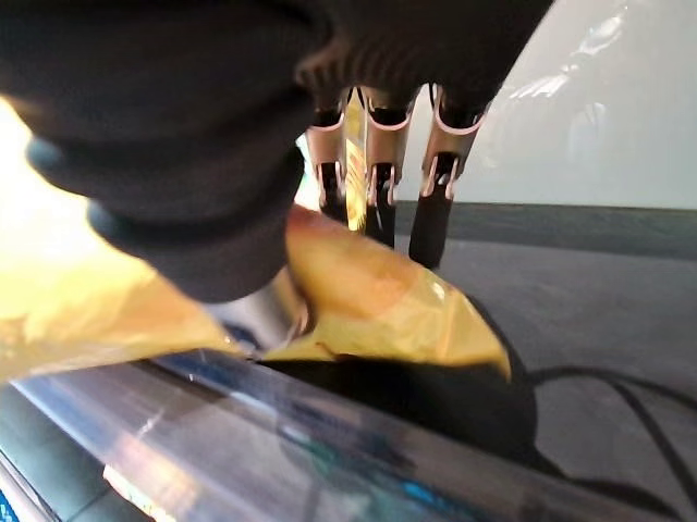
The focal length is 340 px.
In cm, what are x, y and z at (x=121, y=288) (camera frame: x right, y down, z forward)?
(-6.5, 0.3, 10.7)

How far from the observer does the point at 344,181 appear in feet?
0.510

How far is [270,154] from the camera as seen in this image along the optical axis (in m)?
0.062

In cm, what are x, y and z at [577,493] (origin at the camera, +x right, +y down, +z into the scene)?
(7.5, 6.6, 10.5)

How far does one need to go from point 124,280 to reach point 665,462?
177mm

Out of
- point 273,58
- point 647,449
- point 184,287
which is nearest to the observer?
point 273,58

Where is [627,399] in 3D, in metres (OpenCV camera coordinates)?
(0.109, 0.045, 0.127)

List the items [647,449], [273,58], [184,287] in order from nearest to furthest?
[273,58]
[184,287]
[647,449]

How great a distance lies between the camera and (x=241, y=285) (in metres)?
0.081

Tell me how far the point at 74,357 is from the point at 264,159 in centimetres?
10.4

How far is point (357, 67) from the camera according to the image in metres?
0.065

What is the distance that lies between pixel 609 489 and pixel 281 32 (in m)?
0.145

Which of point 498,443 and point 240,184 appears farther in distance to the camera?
point 498,443

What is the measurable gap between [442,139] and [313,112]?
0.237 ft

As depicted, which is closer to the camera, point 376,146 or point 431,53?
point 431,53

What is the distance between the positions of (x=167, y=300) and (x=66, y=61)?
0.078m

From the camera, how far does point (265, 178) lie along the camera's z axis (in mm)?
65

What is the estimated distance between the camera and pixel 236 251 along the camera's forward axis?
72 millimetres

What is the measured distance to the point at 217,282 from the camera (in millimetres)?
77

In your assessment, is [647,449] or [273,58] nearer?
[273,58]

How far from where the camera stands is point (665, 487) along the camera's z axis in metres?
0.099

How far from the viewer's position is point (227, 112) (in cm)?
5.2

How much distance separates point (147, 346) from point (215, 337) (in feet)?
0.070
